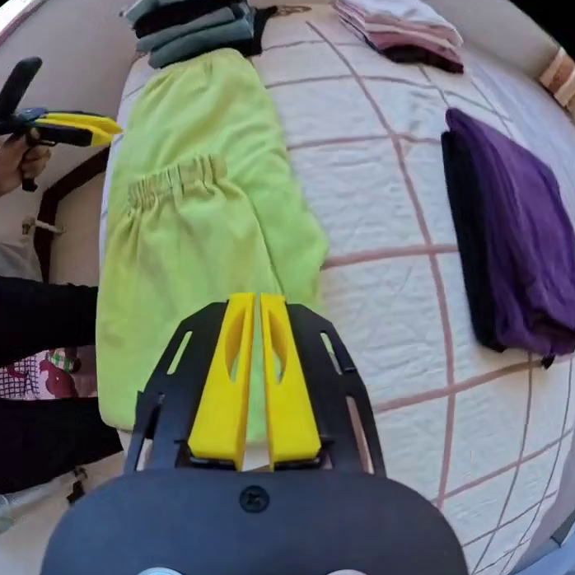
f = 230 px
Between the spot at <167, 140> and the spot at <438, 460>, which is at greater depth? The spot at <167, 140>
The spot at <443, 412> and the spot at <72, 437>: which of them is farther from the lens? The spot at <72, 437>
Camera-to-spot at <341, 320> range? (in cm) 20.4 centimeters
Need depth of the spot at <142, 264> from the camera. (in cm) 21.0 centimeters
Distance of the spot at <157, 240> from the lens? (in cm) 20.7 centimeters
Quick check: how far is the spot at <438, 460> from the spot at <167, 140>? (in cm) 46.7 centimeters
